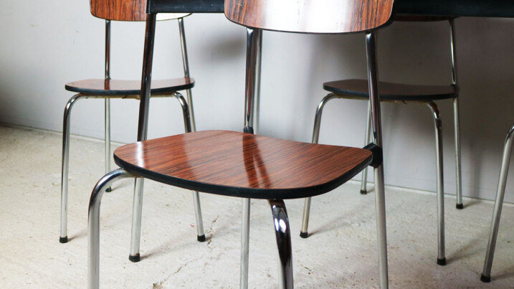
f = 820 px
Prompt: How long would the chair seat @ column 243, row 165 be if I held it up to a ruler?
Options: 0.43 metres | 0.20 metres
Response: 0.43 metres

